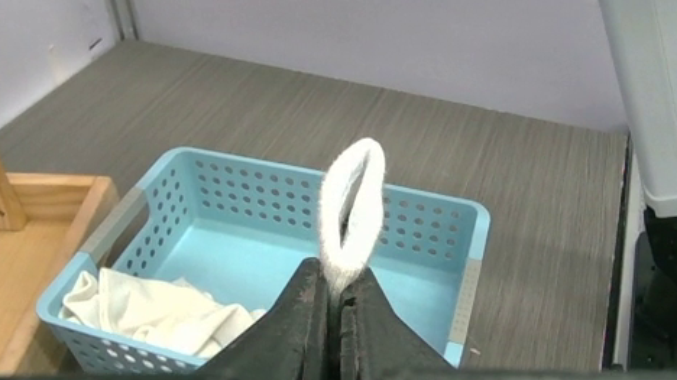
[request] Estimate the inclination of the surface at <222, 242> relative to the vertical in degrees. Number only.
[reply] 89
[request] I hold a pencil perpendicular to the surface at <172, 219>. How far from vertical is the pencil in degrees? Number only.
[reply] 85
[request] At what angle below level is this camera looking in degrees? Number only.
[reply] 41
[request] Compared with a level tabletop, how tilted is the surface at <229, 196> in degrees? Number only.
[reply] 85
